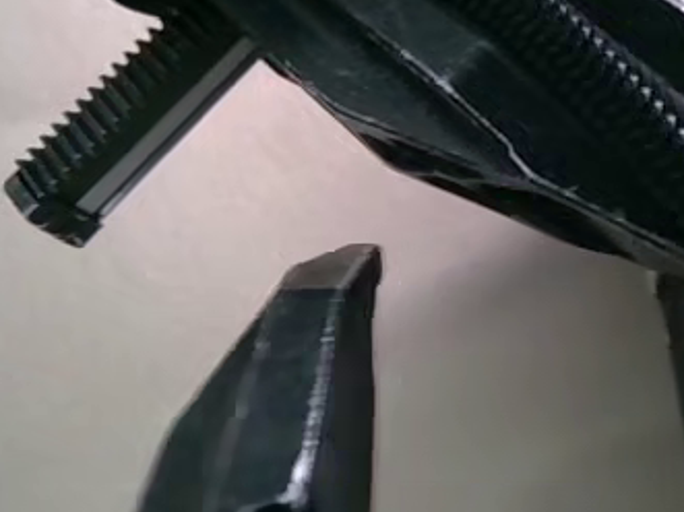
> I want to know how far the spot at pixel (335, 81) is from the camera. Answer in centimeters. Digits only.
7.6
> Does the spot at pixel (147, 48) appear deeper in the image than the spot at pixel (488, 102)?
yes
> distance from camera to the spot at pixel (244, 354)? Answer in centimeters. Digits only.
7.4
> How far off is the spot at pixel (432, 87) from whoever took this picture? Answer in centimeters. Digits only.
6.9
